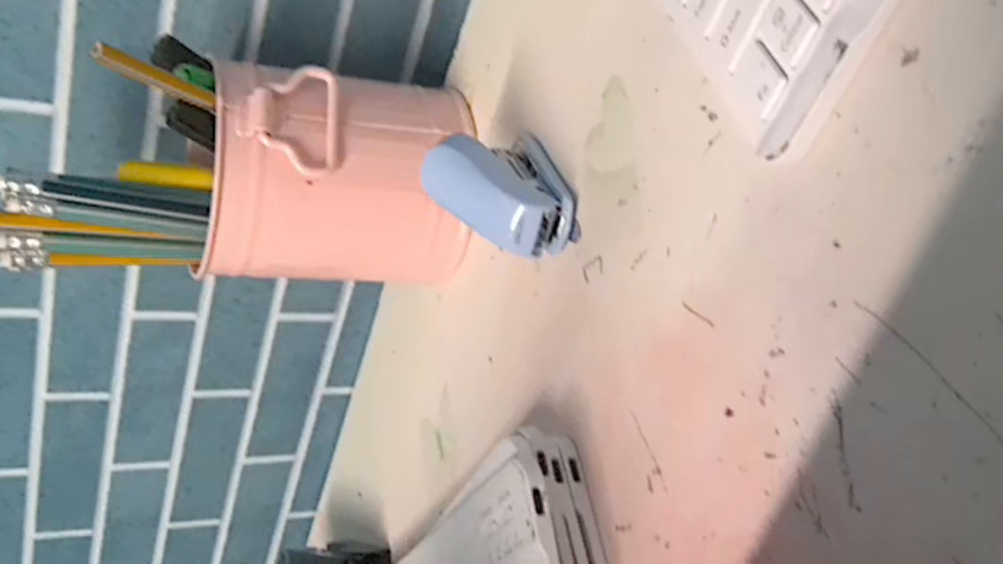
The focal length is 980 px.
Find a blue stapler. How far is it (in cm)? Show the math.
Position in the image: (506, 189)
Edge pixels: (443, 139), (576, 239)
Apparent span = √((576 − 443)² + (239 − 139)²) = 166 px
Physical span ≈ 6.2 cm
Distance = focal length × physical span / apparent span = 980 × 6.2 / 166 = 36.6 cm
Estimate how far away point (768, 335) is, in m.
0.273
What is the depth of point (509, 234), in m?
0.363
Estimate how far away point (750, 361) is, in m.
0.279
